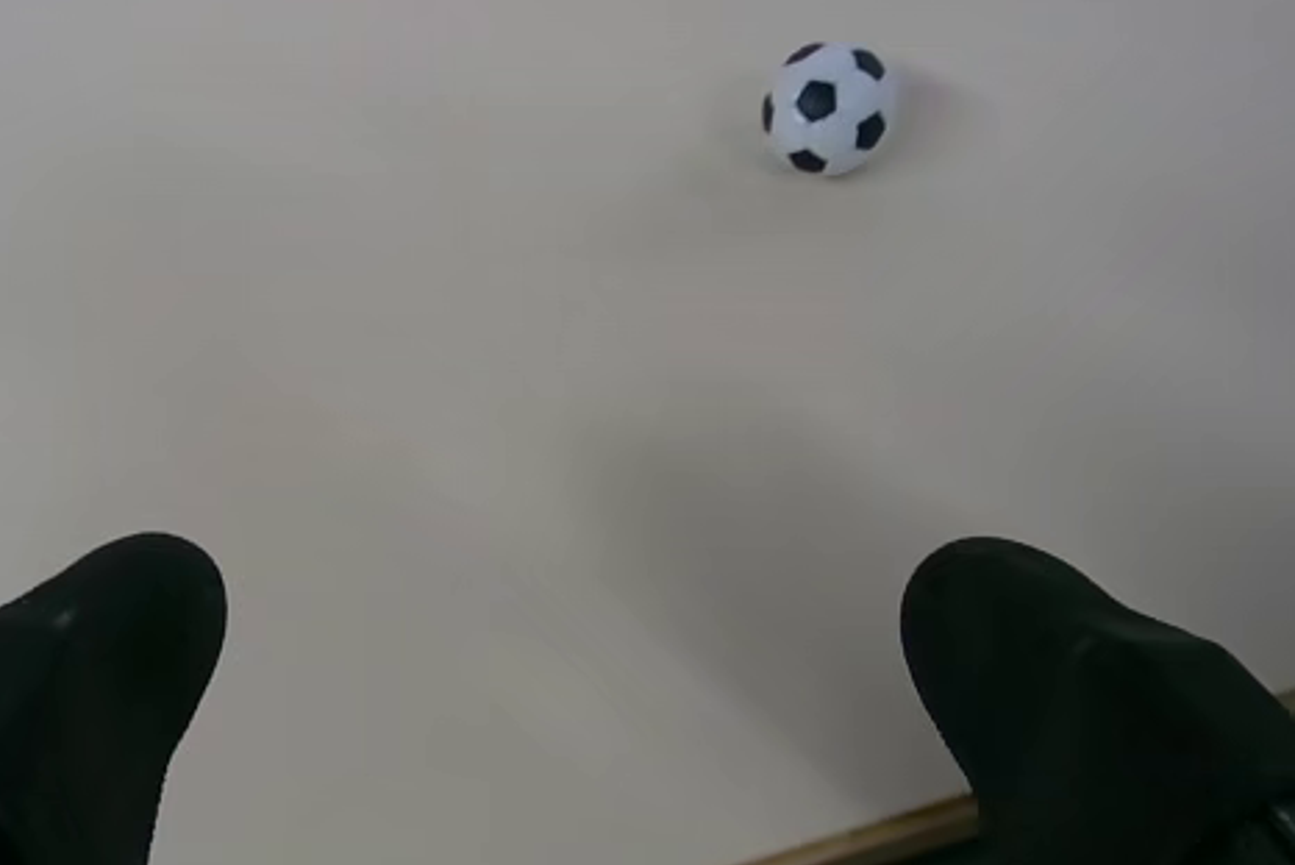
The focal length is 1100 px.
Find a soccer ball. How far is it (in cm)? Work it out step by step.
Pixel: (832, 101)
Opposite edges: (765, 108), (896, 108)
Size in the image = 896 - 765 = 131 px
Physical size: about 2.1 cm
Distance = focal length * physical size / size in the image = 1100 * 2.1 / 131 = 17.6 cm
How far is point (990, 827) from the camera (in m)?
0.088
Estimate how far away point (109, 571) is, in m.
0.087
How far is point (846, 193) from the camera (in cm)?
17.8
